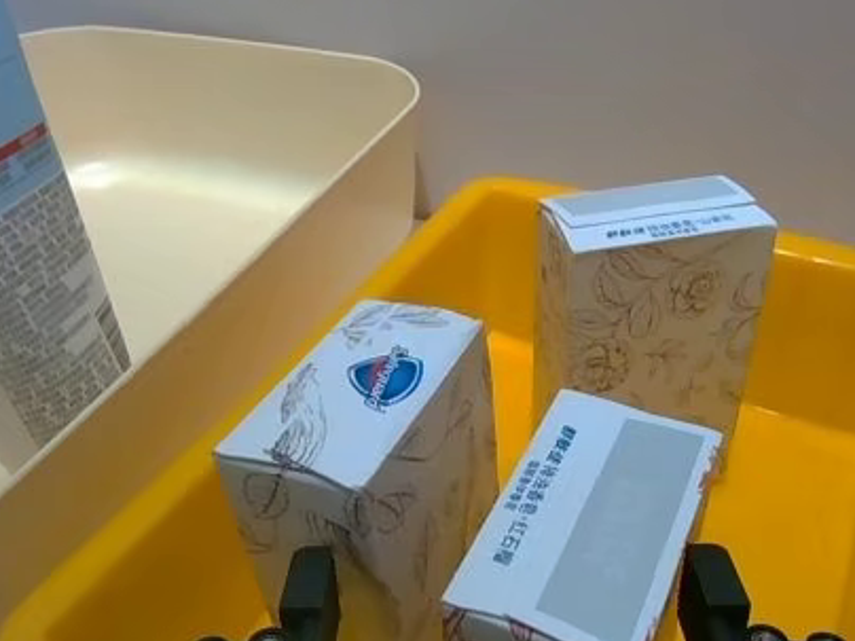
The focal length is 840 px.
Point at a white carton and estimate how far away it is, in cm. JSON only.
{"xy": [557, 595], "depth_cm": 13.8}
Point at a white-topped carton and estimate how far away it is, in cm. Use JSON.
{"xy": [652, 278], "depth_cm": 23.0}
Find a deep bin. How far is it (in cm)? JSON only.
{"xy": [834, 502], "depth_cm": 28.4}
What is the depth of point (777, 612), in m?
0.254
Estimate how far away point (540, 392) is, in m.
0.275
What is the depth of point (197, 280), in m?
0.403
